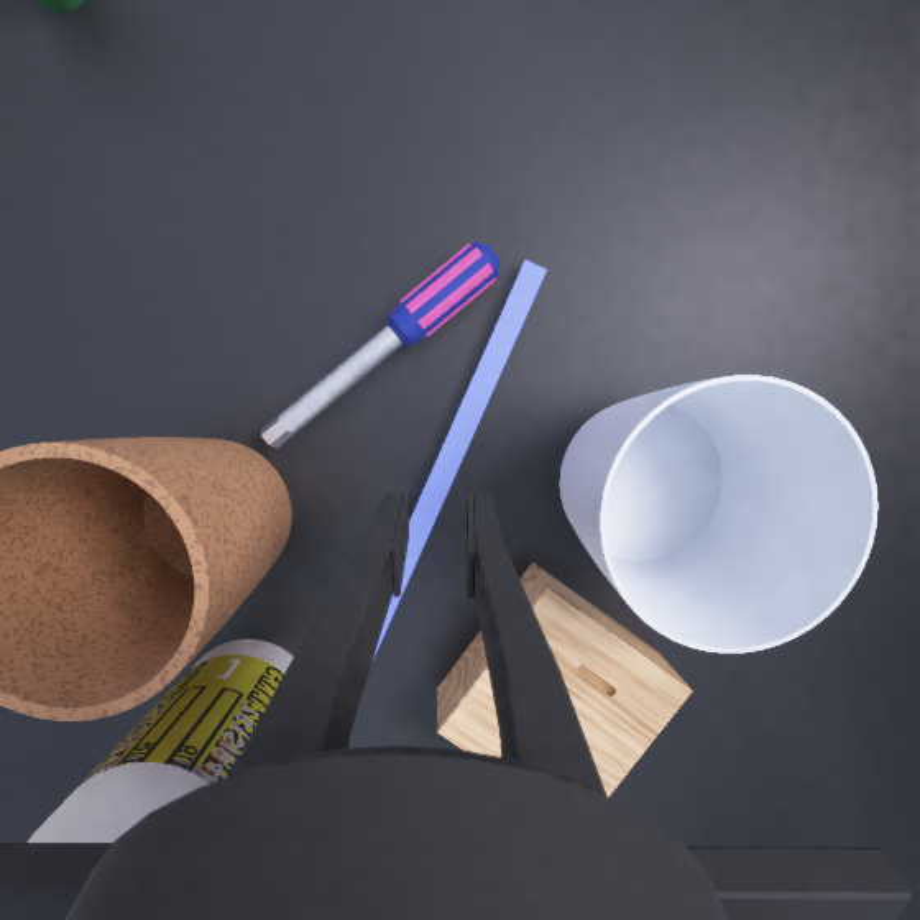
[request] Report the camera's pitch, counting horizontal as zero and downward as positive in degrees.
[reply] 84
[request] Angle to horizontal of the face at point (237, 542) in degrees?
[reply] 88
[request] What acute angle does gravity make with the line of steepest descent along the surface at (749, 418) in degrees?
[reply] 4
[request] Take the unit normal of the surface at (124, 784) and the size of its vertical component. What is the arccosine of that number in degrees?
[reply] 90
